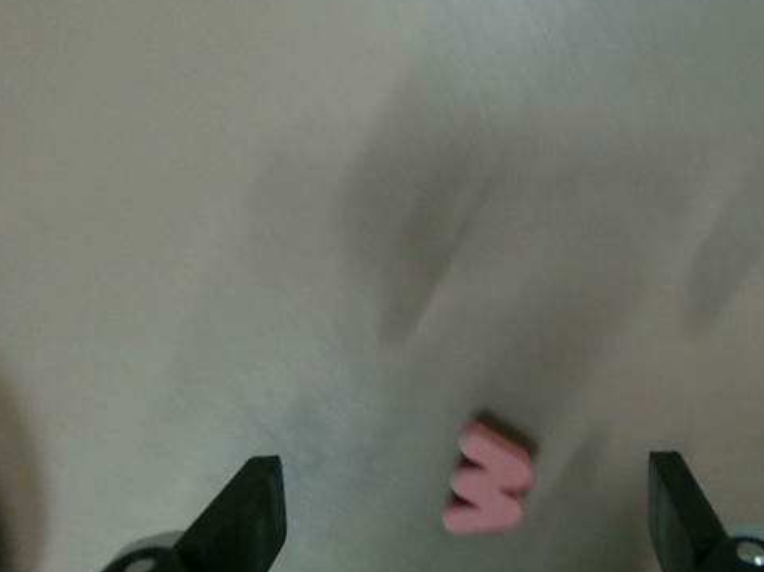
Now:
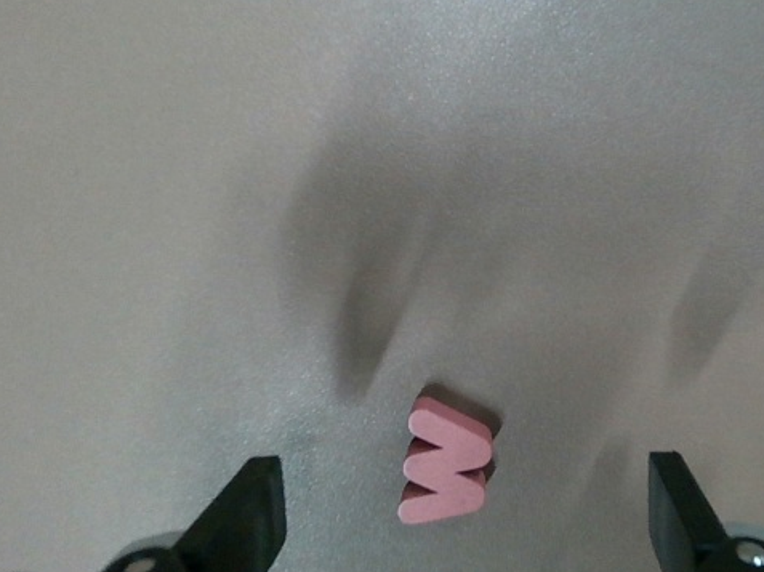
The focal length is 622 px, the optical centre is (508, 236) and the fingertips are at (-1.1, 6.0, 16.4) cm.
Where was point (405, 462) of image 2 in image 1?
[452, 474]
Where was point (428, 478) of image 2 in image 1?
[472, 493]
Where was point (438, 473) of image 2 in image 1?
[481, 490]
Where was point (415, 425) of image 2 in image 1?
[466, 446]
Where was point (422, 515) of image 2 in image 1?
[464, 525]
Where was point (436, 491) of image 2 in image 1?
[478, 505]
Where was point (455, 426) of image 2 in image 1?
[500, 451]
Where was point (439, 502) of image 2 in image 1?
[480, 515]
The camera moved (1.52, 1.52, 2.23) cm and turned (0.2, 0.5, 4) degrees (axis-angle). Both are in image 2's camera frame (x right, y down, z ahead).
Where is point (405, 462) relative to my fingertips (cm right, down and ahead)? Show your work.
Match in image 1: (452, 474)
Lens distortion: small
Without the rotation = (452, 474) rotated by (-0.2, -0.5, -4) degrees = (463, 480)
Disparity in x = 463 - 405 = 58 px
Pixels from centre = 463 - 508 = -45 px
Depth = (focal length × move right - pixels from centre × move ahead) / disparity = (622 × 1.52 - (-45) × 2.23) / 58 = (945.44 - (-100.35)) / 58 = 1045.79 / 58 = 18.0 cm
Right of the camera = (x - centre x) × depth / focal length = (405 - 508) × 18.0 / 622 = -3.0 cm
Down from the camera = (y - centre y) × depth / focal length = (462 - 236) × 18.0 / 622 = 6.5 cm
Offset = (right, down, depth) - fingertips = (-3.0, 6.5, 18.0) - (-1.1, 6.0, 16.4) = (-1.9, 0.5, 1.6) cm
Between the fingers? maybe
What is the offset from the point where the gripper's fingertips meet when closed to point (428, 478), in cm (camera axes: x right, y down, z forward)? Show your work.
Match in image 1: (472, 493)
Lens distortion: small
Without the rotation = (472, 493) rotated by (-0.2, -0.5, -4) degrees = (485, 498)
Disparity in x = 485 - 428 = 57 px
Pixels from centre = 485 - 508 = -23 px
Depth = (focal length × move right - pixels from centre × move ahead) / disparity = (622 × 1.52 - (-23) × 2.23) / 57 = (945.44 - (-51.29)) / 57 = 996.73 / 57 = 17.5 cm
Right of the camera = (x - centre x) × depth / focal length = (428 - 508) × 17.5 / 622 = -2.3 cm
Down from the camera = (y - centre y) × depth / focal length = (478 - 236) × 17.5 / 622 = 6.8 cm
Offset = (right, down, depth) - fingertips = (-2.3, 6.8, 17.5) - (-1.1, 6.0, 16.4) = (-1.2, 0.8, 1.1) cm
Between the fingers? maybe
